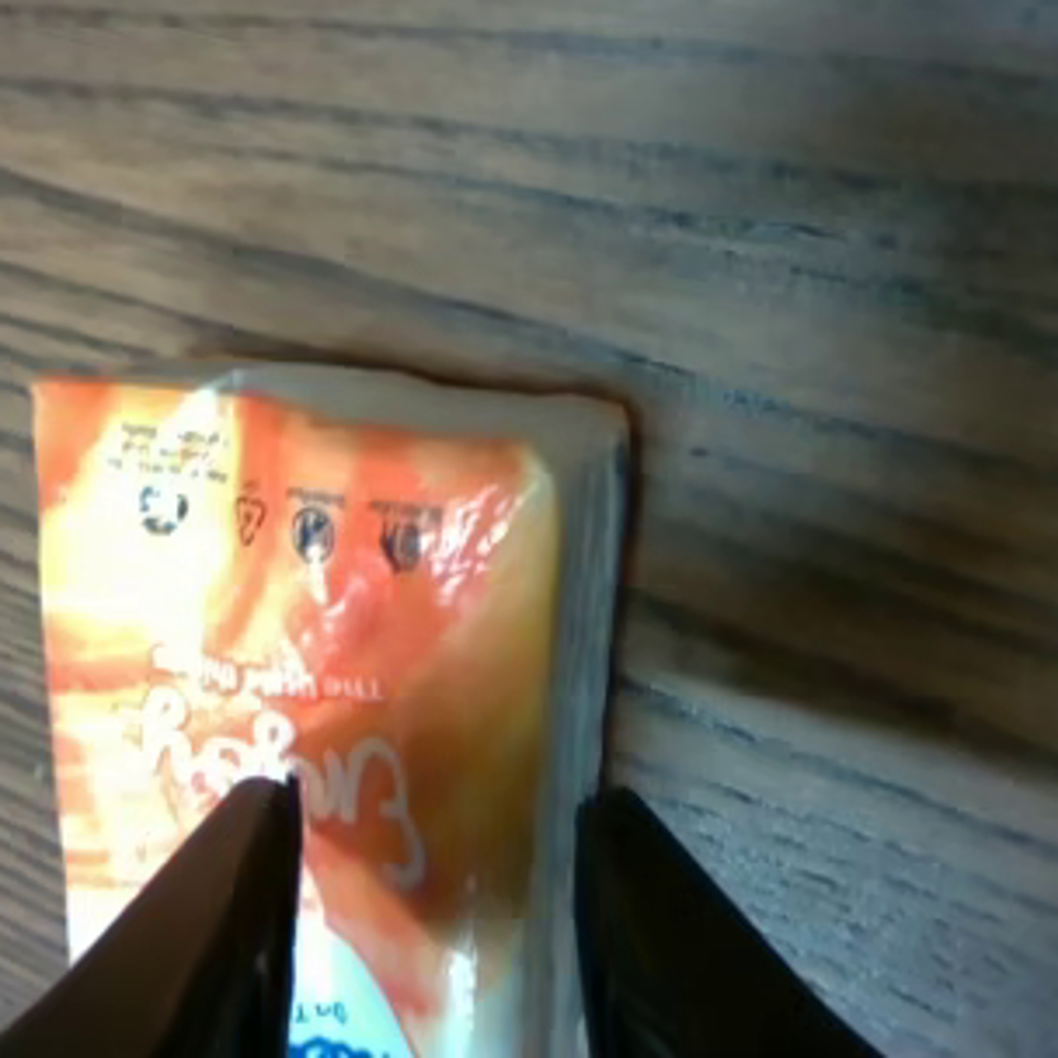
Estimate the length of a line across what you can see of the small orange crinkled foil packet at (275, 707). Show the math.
Physical size ≈ 5.4 cm
Edges: (49, 697), (598, 723)
Size in pixels = √((598 - 49)² + (723 - 697)²) = 550 px
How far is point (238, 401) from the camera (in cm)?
10.0
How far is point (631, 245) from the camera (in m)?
0.10
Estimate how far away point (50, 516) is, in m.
0.11
